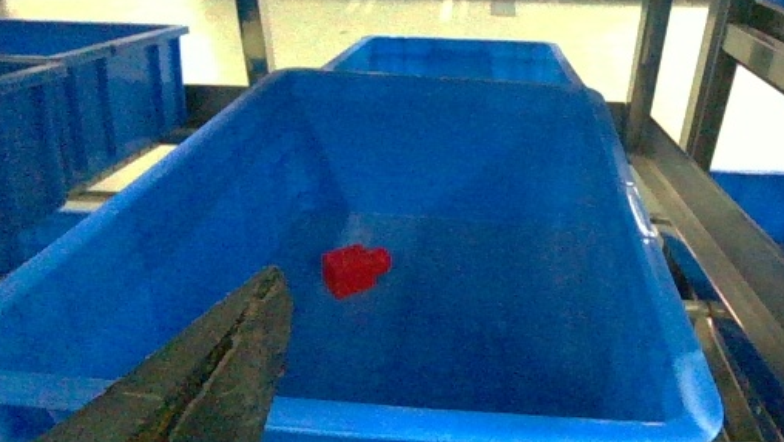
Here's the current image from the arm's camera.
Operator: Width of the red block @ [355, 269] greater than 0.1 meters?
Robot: No.
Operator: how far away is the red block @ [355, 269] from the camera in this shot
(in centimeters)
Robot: 56.2 centimeters.
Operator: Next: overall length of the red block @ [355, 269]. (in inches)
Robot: 2.6 inches.
